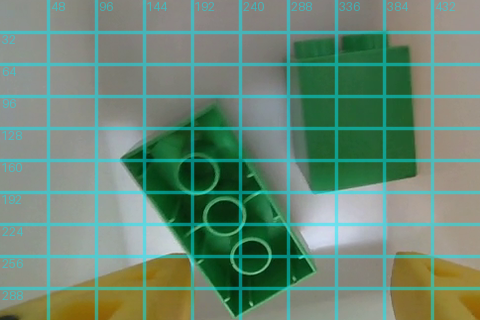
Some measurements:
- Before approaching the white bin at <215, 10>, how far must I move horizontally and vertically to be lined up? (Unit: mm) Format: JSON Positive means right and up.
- {"right_mm": -25, "up_mm": 52}
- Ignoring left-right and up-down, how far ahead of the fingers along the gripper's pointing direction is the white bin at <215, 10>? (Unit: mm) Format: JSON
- {"value_mm": 62}
